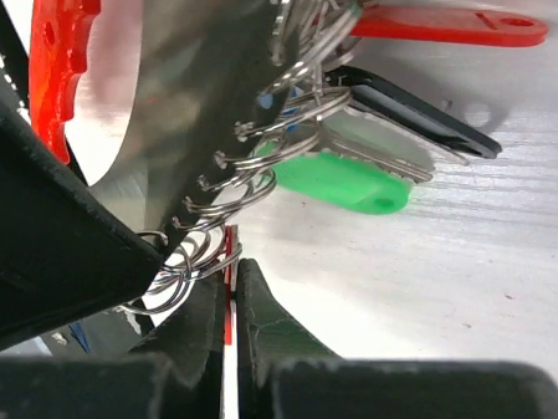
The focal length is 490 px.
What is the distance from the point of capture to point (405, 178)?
14.3 centimetres

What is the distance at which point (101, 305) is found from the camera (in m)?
0.12

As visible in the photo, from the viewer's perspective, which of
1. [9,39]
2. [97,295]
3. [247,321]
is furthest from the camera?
[9,39]

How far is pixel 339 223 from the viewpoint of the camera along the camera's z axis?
0.17 m

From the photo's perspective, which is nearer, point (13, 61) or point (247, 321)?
point (247, 321)

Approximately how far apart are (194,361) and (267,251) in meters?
0.12

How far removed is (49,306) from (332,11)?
0.09 metres

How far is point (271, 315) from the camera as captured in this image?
97 millimetres

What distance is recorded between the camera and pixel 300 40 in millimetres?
104

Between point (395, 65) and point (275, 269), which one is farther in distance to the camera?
point (275, 269)

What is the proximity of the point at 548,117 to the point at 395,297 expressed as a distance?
0.08 metres

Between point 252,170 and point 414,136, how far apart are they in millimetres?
45

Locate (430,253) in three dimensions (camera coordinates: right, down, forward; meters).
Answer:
(0.049, 0.014, 0.163)

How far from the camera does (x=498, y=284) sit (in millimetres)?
159

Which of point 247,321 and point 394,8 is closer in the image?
point 247,321

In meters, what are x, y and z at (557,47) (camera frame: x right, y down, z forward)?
(0.062, -0.036, 0.113)

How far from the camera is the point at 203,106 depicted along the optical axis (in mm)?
127

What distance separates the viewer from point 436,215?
6.02 inches

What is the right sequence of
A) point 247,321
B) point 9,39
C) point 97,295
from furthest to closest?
point 9,39 > point 97,295 > point 247,321

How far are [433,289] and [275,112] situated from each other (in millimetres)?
95

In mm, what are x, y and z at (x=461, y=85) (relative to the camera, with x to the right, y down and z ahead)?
(46, -31, 126)

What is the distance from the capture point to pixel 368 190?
0.14m

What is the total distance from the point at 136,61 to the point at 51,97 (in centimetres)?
3.0
